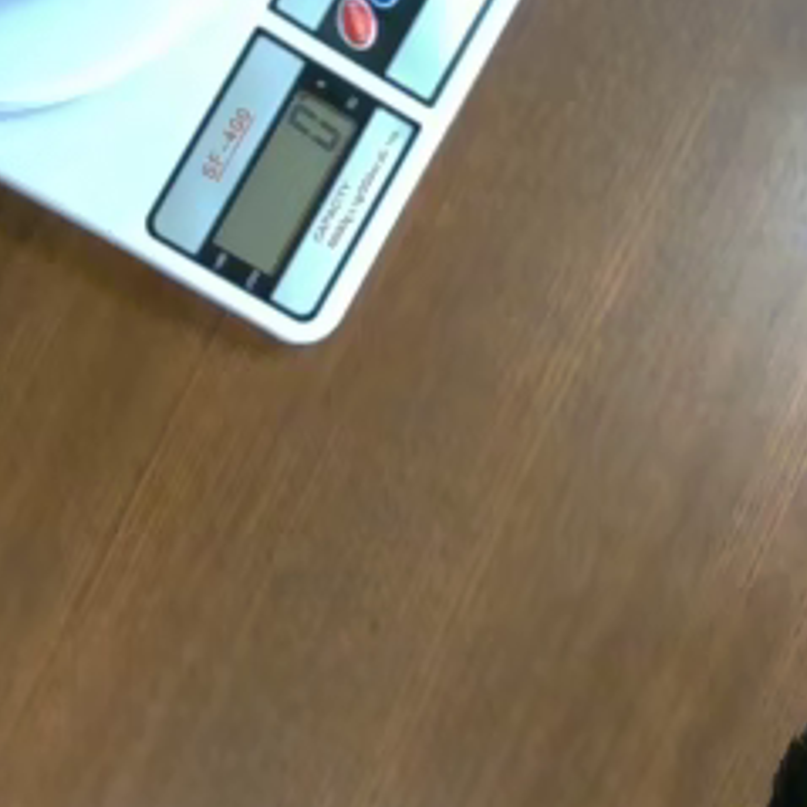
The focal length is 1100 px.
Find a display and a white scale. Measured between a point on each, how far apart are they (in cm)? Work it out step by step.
Display: at (312, 136), depth: about 31.7 cm
White scale: at (204, 92), depth: about 31.2 cm
Difference in the image plane: about 3.3 cm
Depth difference = 31.7 - 31.2 = 0.5 cm
Total distance = sqrt(difference in the image plane^2 + depth difference^2) = sqrt(3.3^2 + 0.5^2) = 3.3 cm
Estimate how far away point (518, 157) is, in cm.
33.6
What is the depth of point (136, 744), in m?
0.325
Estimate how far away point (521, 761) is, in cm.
32.7
